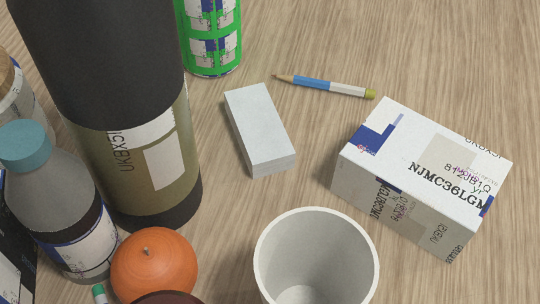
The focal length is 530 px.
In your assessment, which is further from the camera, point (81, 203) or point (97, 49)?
point (81, 203)

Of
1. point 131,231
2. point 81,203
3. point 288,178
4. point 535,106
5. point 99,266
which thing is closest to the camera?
point 81,203

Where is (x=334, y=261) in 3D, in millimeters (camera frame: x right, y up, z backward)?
(47, -81, -388)

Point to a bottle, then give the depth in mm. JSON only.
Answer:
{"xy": [56, 202], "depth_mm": 332}

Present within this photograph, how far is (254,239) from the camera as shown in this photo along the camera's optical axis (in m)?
0.459

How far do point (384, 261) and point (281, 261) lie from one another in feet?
0.359

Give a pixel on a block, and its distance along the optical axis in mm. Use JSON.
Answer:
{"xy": [259, 131], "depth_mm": 493}

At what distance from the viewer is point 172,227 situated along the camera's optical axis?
1.492ft

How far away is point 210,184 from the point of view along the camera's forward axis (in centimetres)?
48.9

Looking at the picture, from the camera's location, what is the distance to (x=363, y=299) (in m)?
0.321

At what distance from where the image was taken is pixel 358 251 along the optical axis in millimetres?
353

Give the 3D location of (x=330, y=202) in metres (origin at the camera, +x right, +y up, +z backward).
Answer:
(0.056, -0.046, -0.481)

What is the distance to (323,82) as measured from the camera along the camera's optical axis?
549 mm

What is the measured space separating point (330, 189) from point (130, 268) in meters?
0.195

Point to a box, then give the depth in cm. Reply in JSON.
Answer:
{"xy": [418, 178], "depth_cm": 42.3}

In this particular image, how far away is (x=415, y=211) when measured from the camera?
1.397 feet

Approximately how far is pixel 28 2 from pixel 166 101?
0.099 metres

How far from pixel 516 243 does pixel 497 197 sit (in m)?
0.047

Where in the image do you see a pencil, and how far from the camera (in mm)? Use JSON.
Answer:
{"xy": [328, 86], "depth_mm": 548}

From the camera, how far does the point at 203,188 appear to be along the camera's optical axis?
0.486 metres

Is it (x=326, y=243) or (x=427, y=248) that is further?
(x=427, y=248)
